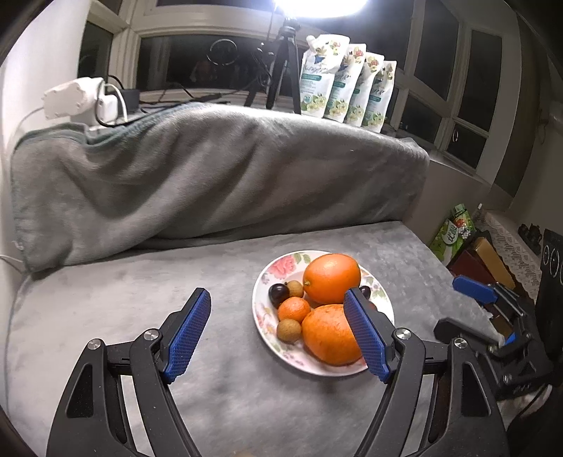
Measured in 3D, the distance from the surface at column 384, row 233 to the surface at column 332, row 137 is 9.8 in.
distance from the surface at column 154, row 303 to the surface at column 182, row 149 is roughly 7.7 in
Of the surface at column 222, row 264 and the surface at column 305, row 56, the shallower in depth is the surface at column 222, row 264.
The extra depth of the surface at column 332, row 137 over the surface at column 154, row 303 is 2.9 in.
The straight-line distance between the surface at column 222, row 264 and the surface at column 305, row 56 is 20.8 in.
